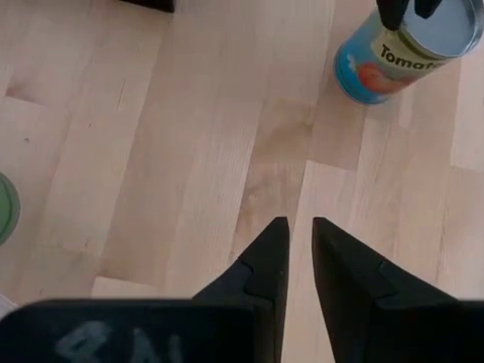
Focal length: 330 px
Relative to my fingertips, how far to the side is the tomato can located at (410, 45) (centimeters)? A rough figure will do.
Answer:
8 centimeters to the right
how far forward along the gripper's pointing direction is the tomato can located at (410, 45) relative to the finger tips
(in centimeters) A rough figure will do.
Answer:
roughly 13 centimeters
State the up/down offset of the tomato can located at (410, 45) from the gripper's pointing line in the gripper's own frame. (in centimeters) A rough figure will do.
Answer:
6 centimeters up
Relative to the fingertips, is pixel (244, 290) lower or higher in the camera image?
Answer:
lower
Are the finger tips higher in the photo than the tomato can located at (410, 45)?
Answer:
no
